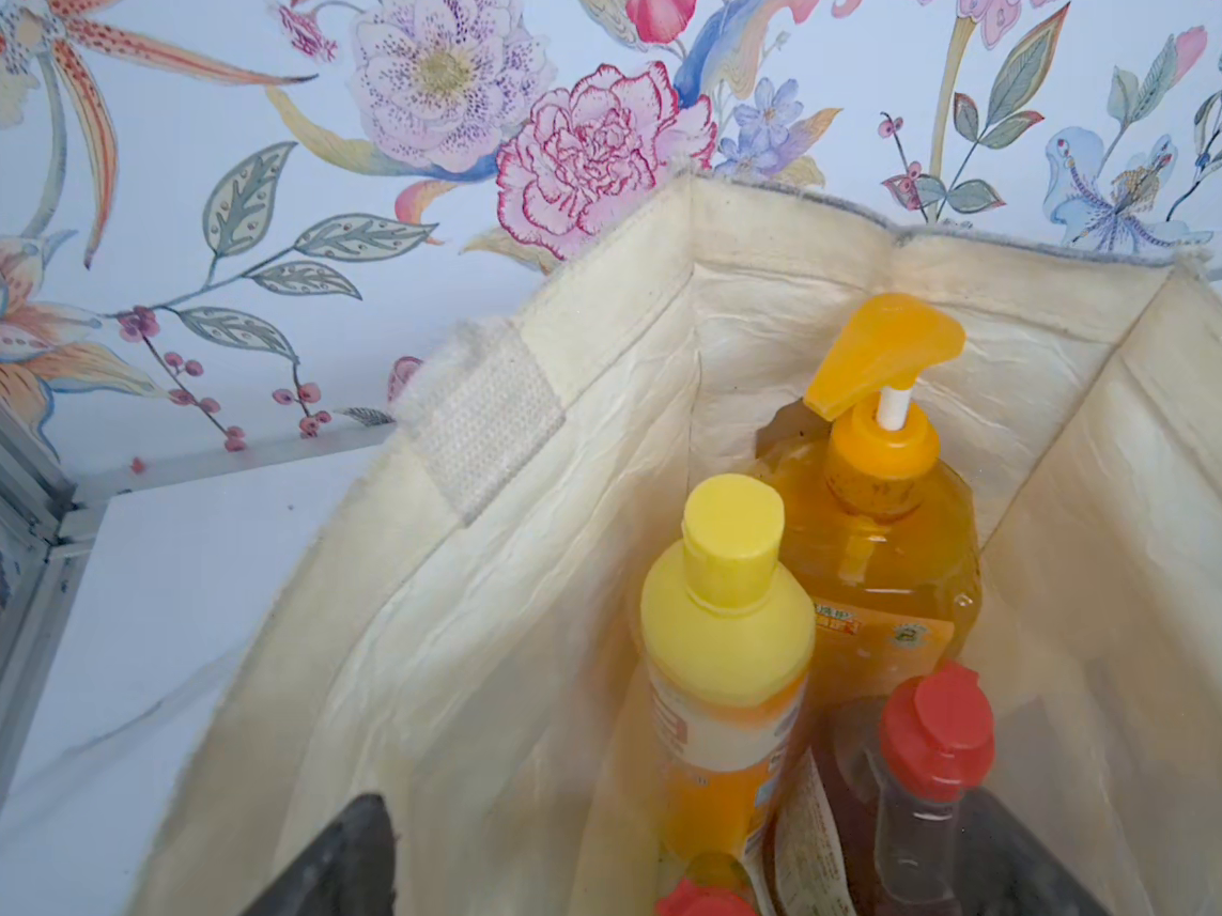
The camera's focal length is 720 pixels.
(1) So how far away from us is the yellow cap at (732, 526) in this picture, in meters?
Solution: The yellow cap at (732, 526) has a depth from the camera of 0.188 meters.
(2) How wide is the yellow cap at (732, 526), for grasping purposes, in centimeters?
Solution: Measured across, the yellow cap at (732, 526) comes to 2.5 centimeters.
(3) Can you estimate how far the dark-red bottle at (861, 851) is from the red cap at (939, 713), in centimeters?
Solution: The distance of the red cap at (939, 713) from the dark-red bottle at (861, 851) is about 6.5 centimeters.
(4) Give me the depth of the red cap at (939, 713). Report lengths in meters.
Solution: Looking through the camera, the red cap at (939, 713) is about 0.191 meters away.
